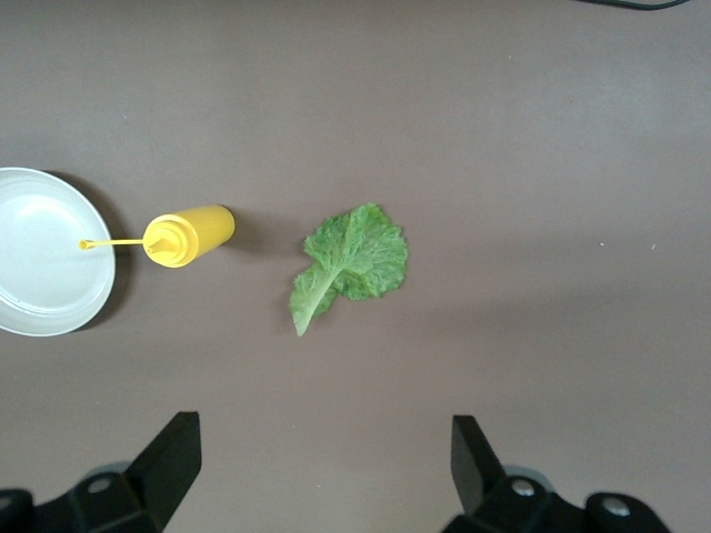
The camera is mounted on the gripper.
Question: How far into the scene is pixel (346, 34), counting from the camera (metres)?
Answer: 0.475 metres from the camera.

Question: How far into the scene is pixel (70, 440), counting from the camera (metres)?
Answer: 0.574 metres from the camera.

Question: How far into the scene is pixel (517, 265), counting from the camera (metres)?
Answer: 0.531 metres from the camera.

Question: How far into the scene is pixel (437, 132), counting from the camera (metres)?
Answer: 0.498 metres from the camera.

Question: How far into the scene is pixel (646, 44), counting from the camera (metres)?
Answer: 0.482 metres from the camera.

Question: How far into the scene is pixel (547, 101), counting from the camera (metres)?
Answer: 0.492 metres from the camera.

